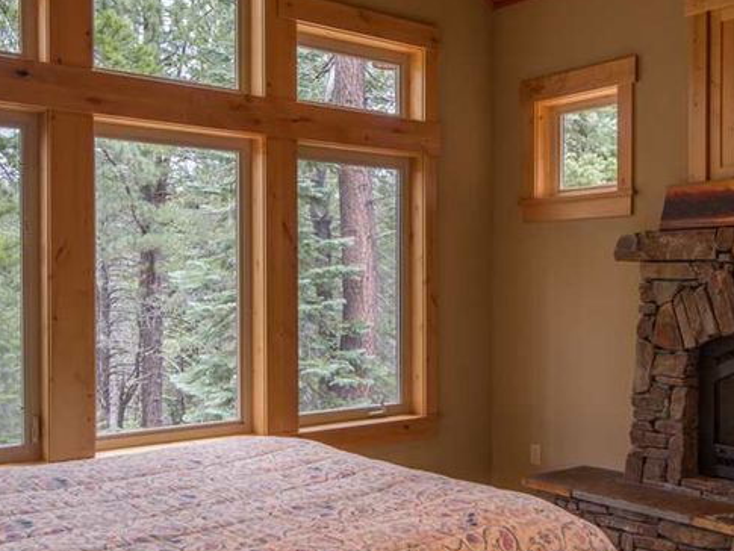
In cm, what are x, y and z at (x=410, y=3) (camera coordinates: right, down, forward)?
(24, -147, 471)

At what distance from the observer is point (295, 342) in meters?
4.21

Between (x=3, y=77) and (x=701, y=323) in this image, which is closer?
(x=3, y=77)

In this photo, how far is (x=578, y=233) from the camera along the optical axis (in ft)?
15.2

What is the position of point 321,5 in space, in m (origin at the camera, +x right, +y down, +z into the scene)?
(-0.22, -1.34, 4.30)

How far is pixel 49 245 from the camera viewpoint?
3484 mm

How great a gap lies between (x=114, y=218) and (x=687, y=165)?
2685 mm

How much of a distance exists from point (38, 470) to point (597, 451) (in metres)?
2.97

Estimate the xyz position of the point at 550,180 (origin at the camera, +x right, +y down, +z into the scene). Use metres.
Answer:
(1.04, -0.53, 4.89)

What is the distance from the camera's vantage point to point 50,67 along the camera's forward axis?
348 cm

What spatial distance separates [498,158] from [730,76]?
1.43 metres

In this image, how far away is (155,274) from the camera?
3.86 meters

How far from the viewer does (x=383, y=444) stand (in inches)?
180

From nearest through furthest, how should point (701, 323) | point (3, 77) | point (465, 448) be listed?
1. point (3, 77)
2. point (701, 323)
3. point (465, 448)

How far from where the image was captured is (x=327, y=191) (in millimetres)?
4491

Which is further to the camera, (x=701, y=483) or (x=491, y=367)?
(x=491, y=367)

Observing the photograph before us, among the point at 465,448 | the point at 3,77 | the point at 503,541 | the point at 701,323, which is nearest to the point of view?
the point at 503,541

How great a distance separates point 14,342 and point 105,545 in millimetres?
1891

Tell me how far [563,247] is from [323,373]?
1487 millimetres

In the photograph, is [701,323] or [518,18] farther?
[518,18]

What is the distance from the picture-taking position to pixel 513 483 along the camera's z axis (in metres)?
4.94

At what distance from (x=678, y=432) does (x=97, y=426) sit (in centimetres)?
265

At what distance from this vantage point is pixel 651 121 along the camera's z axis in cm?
432
